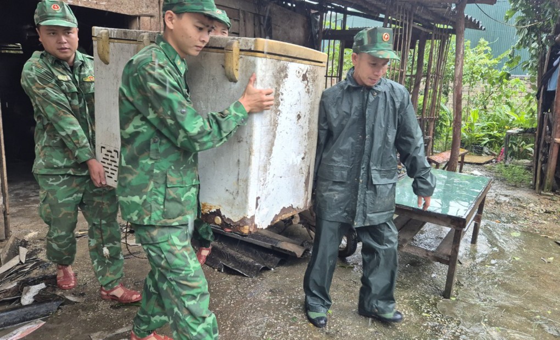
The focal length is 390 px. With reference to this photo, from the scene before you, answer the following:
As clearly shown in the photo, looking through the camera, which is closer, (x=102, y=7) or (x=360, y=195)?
(x=360, y=195)

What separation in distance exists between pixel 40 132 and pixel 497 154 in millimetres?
10113

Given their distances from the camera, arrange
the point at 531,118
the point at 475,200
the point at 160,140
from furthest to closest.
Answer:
the point at 531,118 > the point at 475,200 > the point at 160,140

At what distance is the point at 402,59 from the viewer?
6164 mm

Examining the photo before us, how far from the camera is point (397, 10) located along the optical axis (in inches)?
234

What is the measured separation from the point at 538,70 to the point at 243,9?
5.70 metres

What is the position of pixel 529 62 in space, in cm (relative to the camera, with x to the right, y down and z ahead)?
(493, -212, 773)

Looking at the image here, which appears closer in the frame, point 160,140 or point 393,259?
point 160,140

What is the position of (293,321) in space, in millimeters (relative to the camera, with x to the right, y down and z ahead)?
(97, 1087, 2807)

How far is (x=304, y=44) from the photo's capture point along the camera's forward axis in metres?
7.31

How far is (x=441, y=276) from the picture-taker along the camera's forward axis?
3.65 m

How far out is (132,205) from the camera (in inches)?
73.8

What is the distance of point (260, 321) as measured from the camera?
280 centimetres

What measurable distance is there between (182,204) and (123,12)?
9.99 ft

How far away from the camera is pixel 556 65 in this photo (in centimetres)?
657

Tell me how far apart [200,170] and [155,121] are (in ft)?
1.32

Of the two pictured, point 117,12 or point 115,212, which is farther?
point 117,12

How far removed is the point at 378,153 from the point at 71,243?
231cm

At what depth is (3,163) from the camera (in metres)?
3.81

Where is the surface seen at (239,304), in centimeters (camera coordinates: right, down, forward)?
(-31, 103, 300)

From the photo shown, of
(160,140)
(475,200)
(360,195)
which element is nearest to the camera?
(160,140)

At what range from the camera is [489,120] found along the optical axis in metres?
10.9

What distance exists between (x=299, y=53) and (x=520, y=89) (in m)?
12.0
